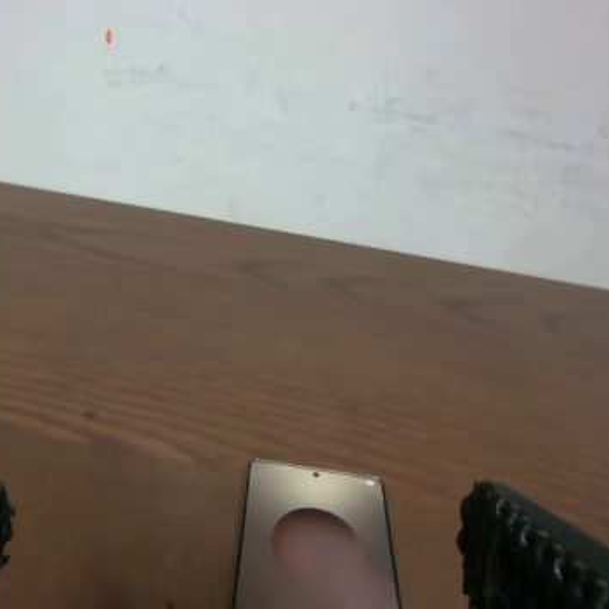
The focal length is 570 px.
**How far must the arm move sideways so the gripper is aligned with the phone, in millimeters? Format: JSON Use signs: + is right.**
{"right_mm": 38}

**Per the end effector's camera, does it need to go up or down to point at the phone? Format: JSON**
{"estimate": "down"}

**how much further forward from the gripper tips to the phone
Report lengths in millimeters. Format: JSON**
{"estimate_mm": 122}

